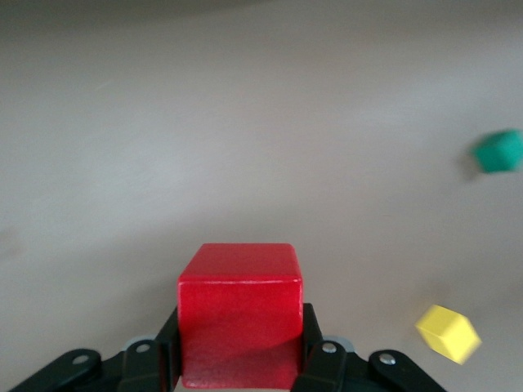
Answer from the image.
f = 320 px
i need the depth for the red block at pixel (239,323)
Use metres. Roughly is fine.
0.12 m, roughly.
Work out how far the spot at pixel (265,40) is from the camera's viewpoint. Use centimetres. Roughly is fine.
Estimated at 42 cm.
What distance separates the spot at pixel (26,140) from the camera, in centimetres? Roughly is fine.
Close to 33 cm.
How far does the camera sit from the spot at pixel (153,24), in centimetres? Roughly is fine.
I'd say 37 cm.
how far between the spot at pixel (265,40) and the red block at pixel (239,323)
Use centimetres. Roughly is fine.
Straight line: 39 cm.
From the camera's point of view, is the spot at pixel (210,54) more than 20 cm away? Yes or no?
yes
